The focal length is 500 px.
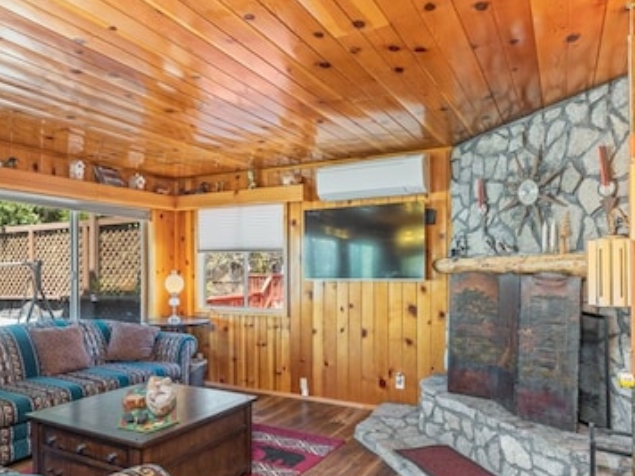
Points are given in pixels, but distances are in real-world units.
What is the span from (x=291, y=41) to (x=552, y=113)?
1.89 m

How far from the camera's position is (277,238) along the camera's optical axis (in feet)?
16.9

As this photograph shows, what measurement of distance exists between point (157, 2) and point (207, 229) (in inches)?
148

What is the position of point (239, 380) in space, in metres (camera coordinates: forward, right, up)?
(5.25, -0.85, -1.56)

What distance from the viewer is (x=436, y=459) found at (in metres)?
3.08

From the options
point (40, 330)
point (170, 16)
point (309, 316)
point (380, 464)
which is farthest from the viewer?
point (309, 316)

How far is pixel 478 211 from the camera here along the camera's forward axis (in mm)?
3929

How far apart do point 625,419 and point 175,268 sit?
4.57 meters

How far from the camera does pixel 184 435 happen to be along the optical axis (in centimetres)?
257

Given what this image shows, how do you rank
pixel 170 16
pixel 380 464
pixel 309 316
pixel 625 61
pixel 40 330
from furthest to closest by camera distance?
pixel 309 316 → pixel 40 330 → pixel 380 464 → pixel 625 61 → pixel 170 16

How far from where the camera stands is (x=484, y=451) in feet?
9.68

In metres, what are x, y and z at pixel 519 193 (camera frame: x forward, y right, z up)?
(3.47, 1.38, 0.29)

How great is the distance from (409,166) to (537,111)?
3.74ft

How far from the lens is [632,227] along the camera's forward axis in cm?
149

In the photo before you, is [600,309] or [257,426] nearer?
[600,309]

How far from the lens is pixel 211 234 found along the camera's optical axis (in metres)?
5.52

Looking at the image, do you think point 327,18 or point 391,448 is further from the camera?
point 391,448

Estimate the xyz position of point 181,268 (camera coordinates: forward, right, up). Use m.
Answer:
(5.73, -1.60, -0.37)

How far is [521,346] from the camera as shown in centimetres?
287

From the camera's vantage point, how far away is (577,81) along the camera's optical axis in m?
2.83

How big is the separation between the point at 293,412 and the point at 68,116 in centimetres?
298

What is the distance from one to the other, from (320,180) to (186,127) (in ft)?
4.81

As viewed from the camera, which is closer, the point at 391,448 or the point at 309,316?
the point at 391,448
